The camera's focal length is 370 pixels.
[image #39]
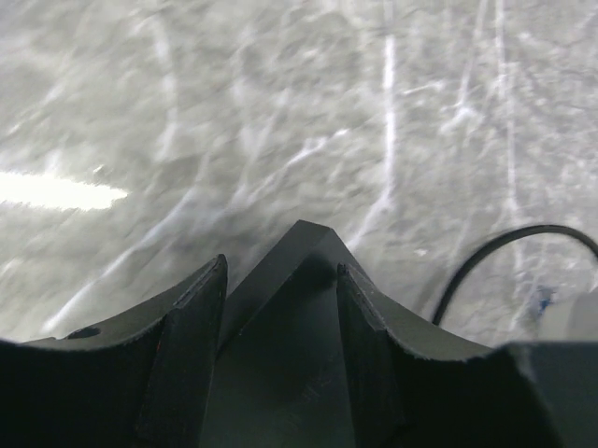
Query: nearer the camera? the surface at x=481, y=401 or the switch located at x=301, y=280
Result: surface at x=481, y=401
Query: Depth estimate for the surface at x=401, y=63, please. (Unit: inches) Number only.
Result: 8.5
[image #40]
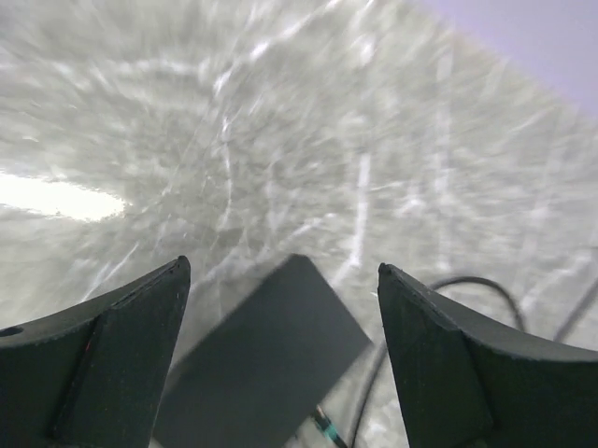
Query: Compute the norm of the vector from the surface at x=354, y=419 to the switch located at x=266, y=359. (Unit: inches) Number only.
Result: 4.9
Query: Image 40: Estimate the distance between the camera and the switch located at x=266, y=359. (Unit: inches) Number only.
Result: 10.3
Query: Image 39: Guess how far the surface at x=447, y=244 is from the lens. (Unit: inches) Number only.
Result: 9.2
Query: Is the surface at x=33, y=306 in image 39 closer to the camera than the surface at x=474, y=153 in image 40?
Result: Yes
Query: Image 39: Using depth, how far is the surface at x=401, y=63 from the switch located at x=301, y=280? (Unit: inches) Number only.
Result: 5.9
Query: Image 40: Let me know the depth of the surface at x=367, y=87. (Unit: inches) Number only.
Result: 13.1
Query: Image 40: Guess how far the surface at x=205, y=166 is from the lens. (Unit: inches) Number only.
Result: 10.5
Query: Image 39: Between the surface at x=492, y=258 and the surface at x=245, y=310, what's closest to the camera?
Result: surface at x=245, y=310
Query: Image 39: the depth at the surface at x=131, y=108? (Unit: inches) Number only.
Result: 6.2
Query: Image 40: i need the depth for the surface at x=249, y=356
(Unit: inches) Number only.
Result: 10.1
